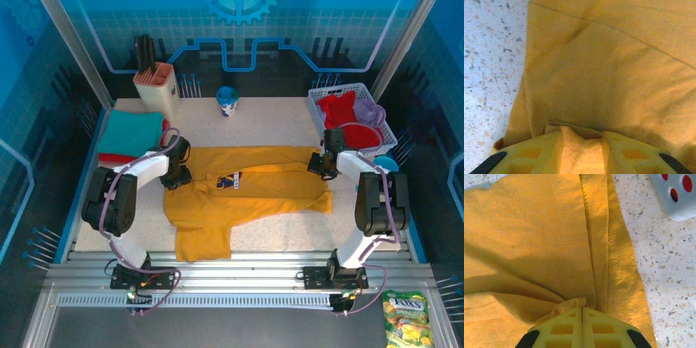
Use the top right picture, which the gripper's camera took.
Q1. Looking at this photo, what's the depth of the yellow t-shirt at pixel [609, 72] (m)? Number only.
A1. 0.088

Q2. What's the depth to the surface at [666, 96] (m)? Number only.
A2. 0.092

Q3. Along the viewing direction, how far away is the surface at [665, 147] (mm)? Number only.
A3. 99

